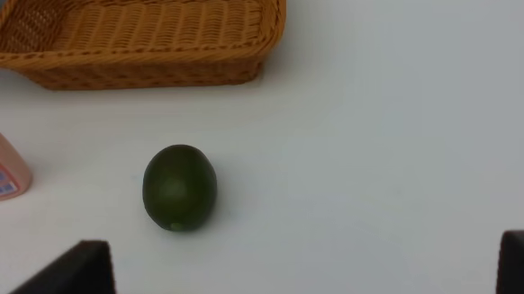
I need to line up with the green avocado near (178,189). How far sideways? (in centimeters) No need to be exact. 8 to the left
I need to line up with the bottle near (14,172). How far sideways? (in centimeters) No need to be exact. 23 to the left
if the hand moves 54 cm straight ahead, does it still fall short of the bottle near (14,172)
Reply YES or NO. NO
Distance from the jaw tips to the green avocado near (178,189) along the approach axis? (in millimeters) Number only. 261
